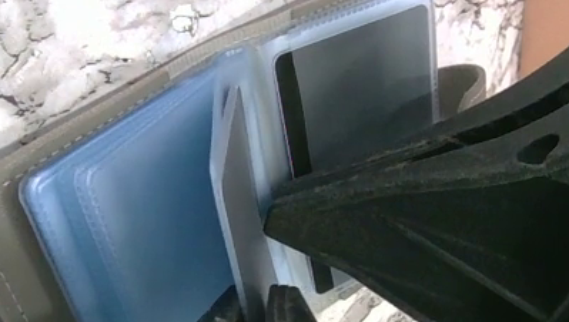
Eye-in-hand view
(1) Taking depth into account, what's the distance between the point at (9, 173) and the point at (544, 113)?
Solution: 0.118 m.
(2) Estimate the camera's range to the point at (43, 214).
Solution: 0.119 m.
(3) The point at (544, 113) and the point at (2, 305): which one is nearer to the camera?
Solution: The point at (2, 305).
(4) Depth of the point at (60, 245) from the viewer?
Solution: 0.122 m.
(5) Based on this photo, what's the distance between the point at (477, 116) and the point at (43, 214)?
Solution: 0.105 m.
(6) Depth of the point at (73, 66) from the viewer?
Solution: 0.134 m.
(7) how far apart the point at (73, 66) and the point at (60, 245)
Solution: 0.039 m.
